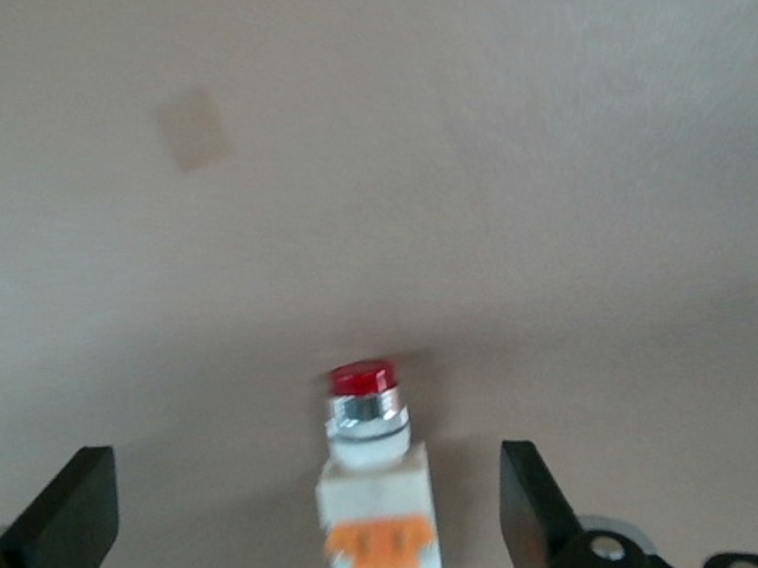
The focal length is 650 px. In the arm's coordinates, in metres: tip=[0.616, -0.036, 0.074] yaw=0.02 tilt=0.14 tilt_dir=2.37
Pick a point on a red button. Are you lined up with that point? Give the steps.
Red button: at (368, 377)
Spot straight below the gripper: (340, 394)
Offset right in the picture ≈ 0.010 m
Offset up in the picture ≈ 0.006 m
Picture right, in the arm's axes = (cos(yaw), sin(yaw)) = (cos(0.02), sin(0.02)) = (1.000, 0.020)
Picture up, in the arm's axes = (-sin(yaw), cos(yaw)) = (-0.020, 1.000)
Move = offset right × picture right + offset up × picture up = 0.010 × (1.000, 0.020) + 0.006 × (-0.020, 1.000) = (0.010, 0.006) m
Target = tip + move = (0.616, -0.036) + (0.010, 0.006) = (0.626, -0.030) m
Length of the move = √(0.010² + 0.006²) = 0.012 m
Lined up (within 0.02 m)? 0.012 < 0.02, so yes
